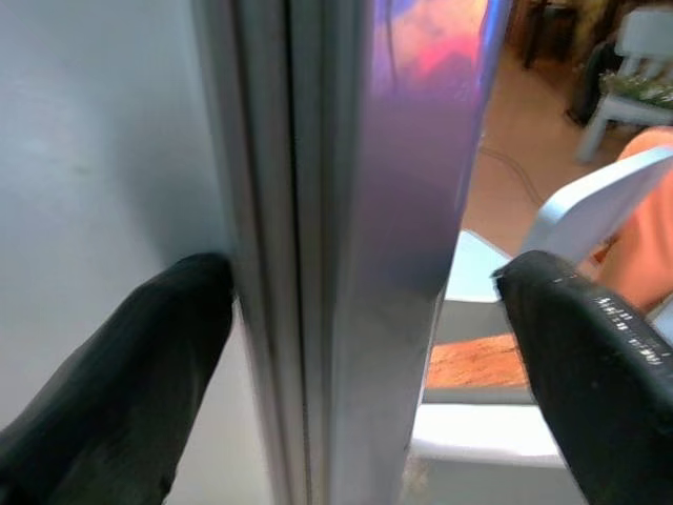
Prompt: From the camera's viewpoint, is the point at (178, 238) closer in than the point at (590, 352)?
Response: Nope

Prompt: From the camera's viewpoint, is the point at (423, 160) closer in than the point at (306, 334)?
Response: Yep

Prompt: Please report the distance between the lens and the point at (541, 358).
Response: 8.2 centimetres

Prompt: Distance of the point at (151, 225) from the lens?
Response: 8.7 centimetres

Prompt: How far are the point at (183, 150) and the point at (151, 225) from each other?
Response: 1.9 centimetres

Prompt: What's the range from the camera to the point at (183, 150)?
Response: 7.7 centimetres

